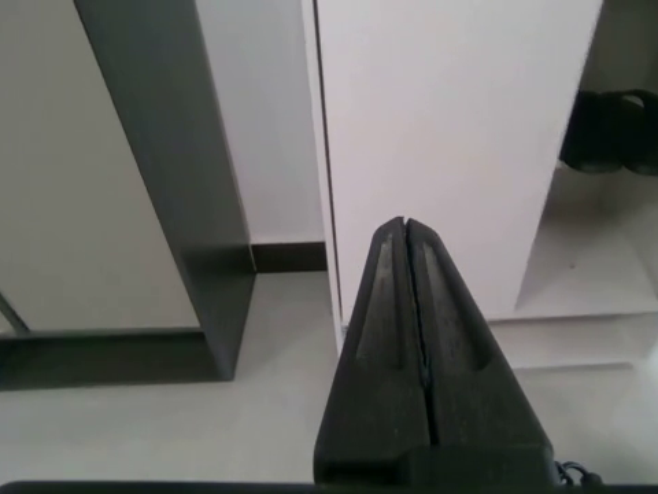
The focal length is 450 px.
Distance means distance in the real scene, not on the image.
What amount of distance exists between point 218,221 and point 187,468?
310mm

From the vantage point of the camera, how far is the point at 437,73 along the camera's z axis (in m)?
0.365

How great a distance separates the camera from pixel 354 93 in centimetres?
37.8

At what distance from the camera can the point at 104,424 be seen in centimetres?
62.4

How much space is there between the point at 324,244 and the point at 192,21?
0.372 m

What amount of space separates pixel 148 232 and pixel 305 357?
302mm

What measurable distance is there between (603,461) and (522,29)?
510 millimetres

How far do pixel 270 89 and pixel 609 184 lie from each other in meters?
0.516

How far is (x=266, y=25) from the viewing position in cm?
56.8

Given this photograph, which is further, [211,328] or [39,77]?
[211,328]

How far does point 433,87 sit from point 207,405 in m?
0.499

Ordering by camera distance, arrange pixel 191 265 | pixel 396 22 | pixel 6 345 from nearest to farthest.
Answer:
pixel 396 22
pixel 191 265
pixel 6 345

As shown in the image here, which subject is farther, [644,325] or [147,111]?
[644,325]

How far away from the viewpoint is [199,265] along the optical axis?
21.65 inches

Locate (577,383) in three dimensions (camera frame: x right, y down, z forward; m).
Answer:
(0.348, 0.191, 0.609)

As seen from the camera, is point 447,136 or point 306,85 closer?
point 447,136

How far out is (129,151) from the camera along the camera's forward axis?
0.420m

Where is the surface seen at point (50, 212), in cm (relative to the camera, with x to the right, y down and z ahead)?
(-26.7, -3.3, 46.5)

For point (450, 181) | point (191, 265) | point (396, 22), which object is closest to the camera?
point (396, 22)

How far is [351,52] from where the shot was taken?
0.358 m

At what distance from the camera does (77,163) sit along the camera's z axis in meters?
0.429

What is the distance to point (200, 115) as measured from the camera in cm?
56.3

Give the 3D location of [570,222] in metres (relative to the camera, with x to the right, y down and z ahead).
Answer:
(0.359, -0.036, 0.652)
